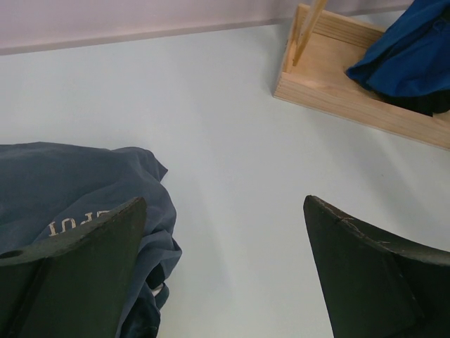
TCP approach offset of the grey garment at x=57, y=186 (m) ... 0.113
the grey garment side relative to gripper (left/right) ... left
